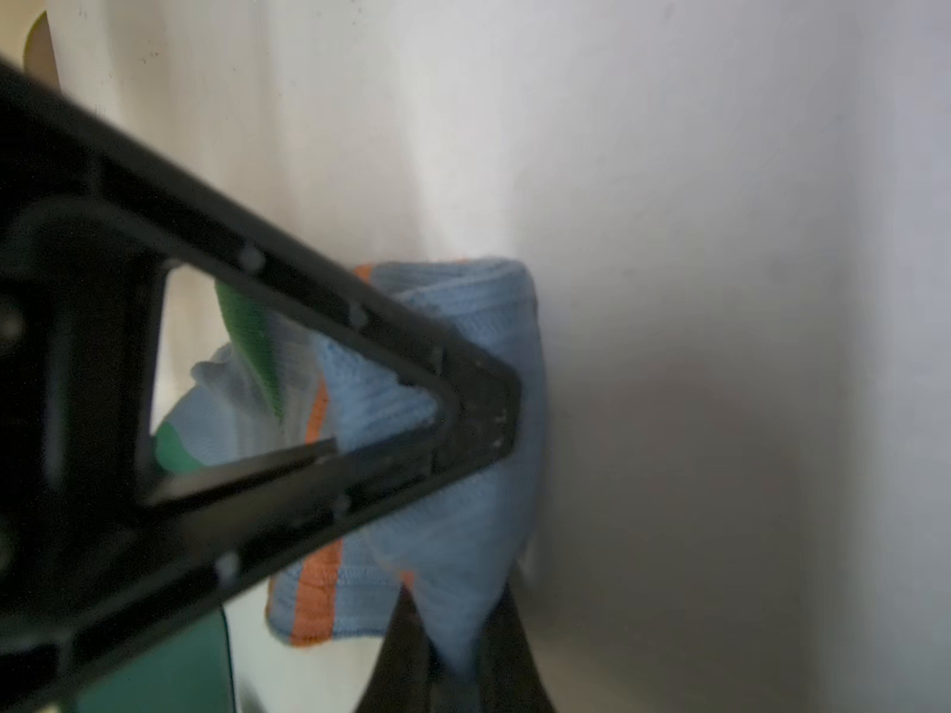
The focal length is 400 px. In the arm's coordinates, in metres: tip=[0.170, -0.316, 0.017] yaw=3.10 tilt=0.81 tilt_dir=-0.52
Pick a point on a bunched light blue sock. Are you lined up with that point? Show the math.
Bunched light blue sock: pixel (474, 309)
Spot straight below the gripper: (481, 563)
Gap right in the picture ≈ 0.013 m
Gap up in the picture ≈ 0.062 m
Picture right, in the arm's axes = (cos(yaw), sin(yaw)) = (cos(3.10), sin(3.10)) = (-0.999, 0.042)
Picture up, in the arm's axes = (-sin(yaw), cos(yaw)) = (-0.042, -0.999)
Move = gap right × picture right + gap up × picture up = 0.013 × (-0.999, 0.042) + 0.062 × (-0.042, -0.999) = (-0.016, -0.061) m
Goal = tip + move = (0.170, -0.316) + (-0.016, -0.061) = (0.154, -0.377) m
Distance to move = √((-0.016)² + (-0.061)²) = 0.063 m
Lined up (within 0.02 m)? 0.063 ≥ 0.02, so no
